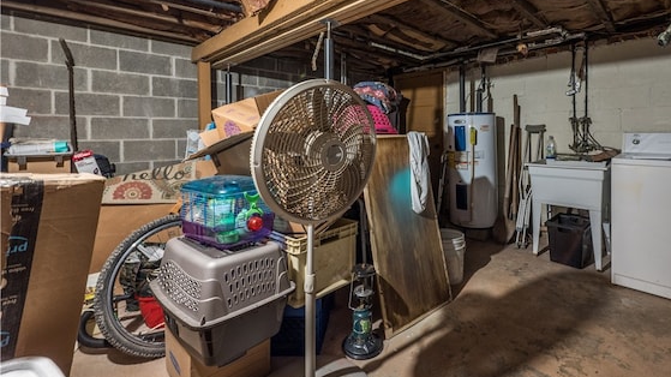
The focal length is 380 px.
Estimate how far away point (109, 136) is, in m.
2.620
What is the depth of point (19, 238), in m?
1.259
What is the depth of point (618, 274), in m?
2.394
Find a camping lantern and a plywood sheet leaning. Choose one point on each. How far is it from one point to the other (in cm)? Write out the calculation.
Camping lantern: at (361, 315), depth ~ 176.9 cm
Plywood sheet leaning: at (403, 241), depth ~ 211.6 cm
Difference in the image plane ~ 33.3 cm
Depth difference = 211.6 - 176.9 = 34.7 cm
Straight-line distance = sqrt(difference in the image plane**2 + depth difference**2) = sqrt(33.3**2 + 34.7**2) = 48.1 cm
